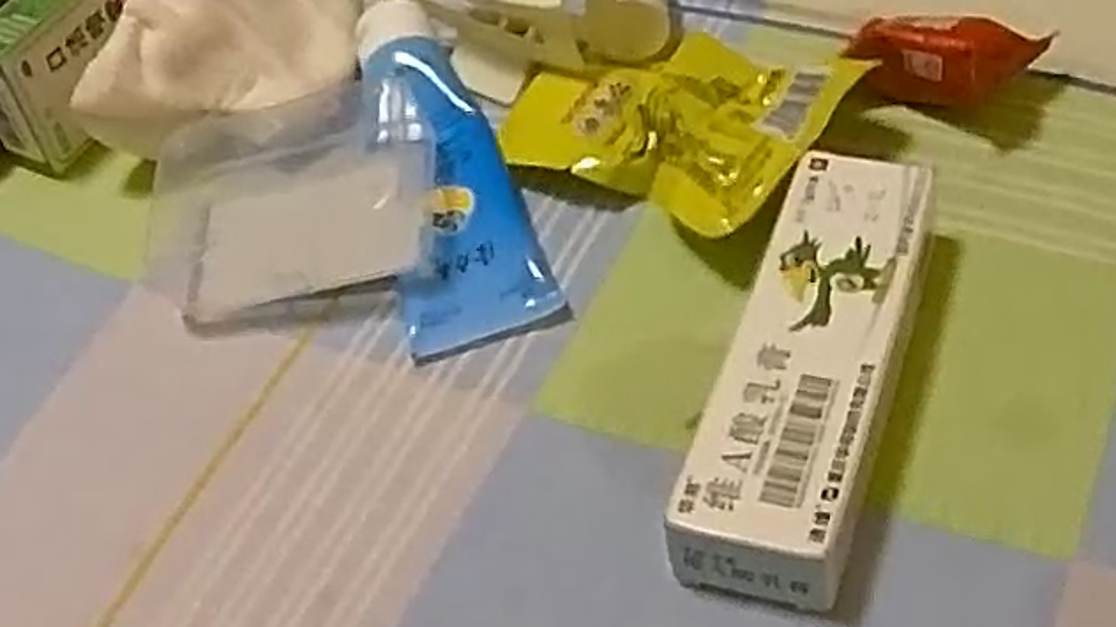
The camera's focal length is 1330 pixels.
The gripper's maximum opening is 90 mm. Is the small white box seen at <770, 488> narrow enough to go between the fingers?
yes

Could you work out how the yellow packet seen at <701, 129> must move to reach the small white box seen at <770, 488>, in terms of the camera's left/right, up/down and forward/back? Report lengths in mm. Use signs: + is right and down and forward.
(9, 96, -91)

